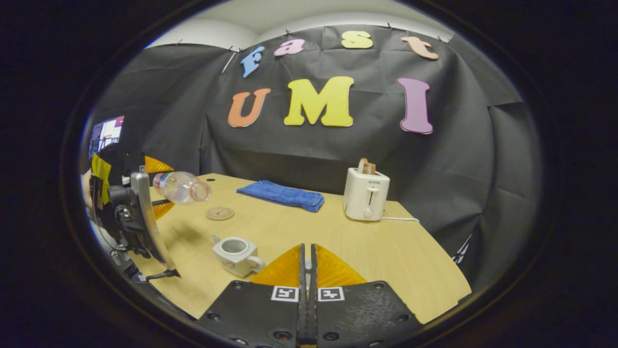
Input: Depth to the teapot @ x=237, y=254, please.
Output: 185 mm.
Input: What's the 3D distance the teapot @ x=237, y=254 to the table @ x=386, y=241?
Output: 352 mm.
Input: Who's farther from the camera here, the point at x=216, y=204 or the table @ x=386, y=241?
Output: The point at x=216, y=204.
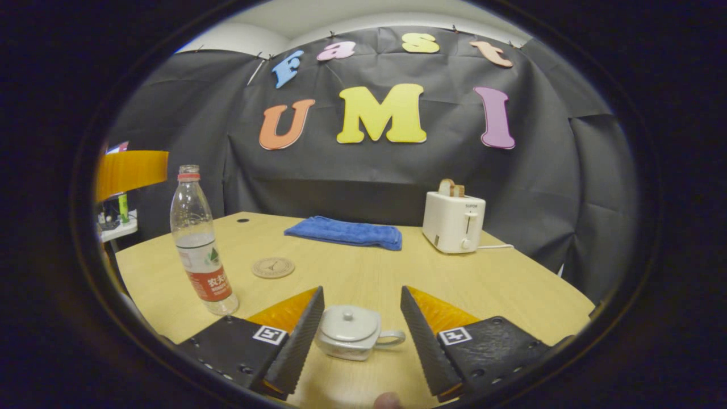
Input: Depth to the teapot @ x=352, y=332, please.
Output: 121 mm.
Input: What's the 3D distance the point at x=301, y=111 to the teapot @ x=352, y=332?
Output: 920 mm.
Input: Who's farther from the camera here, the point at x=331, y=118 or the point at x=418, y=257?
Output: The point at x=331, y=118.
